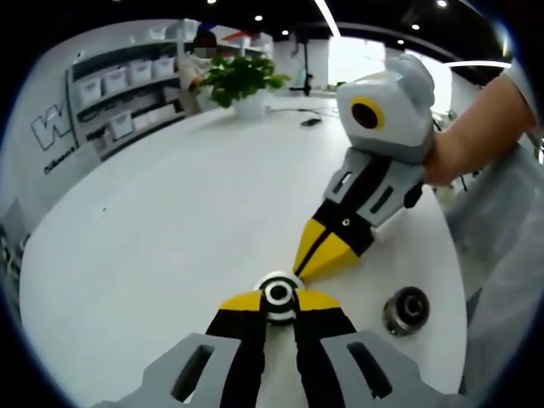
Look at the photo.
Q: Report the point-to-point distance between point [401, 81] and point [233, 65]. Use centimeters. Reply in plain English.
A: Around 69.3 cm.
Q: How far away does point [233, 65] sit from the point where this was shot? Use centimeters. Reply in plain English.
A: Approximately 52.2 cm.
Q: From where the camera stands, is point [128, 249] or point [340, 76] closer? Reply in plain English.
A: I'd say point [128, 249].
